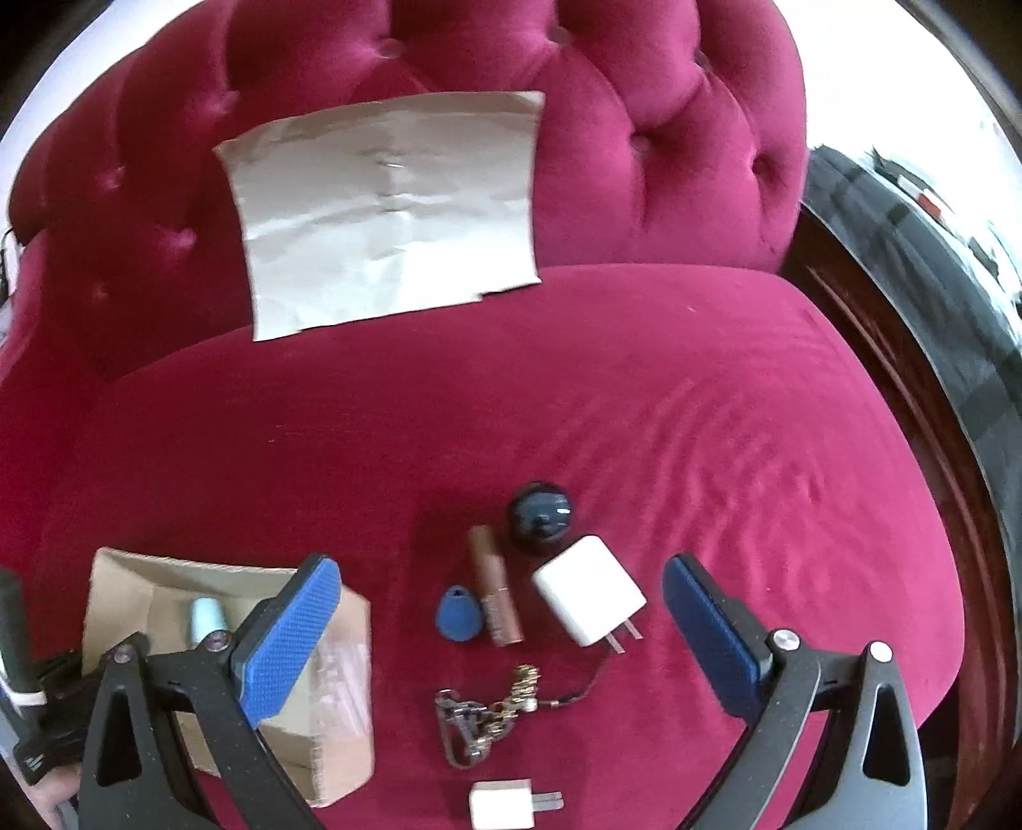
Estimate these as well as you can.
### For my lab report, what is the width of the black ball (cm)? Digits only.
4.2

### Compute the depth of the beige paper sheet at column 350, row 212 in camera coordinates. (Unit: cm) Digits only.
33.2

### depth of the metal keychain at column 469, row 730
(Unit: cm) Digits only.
17.6

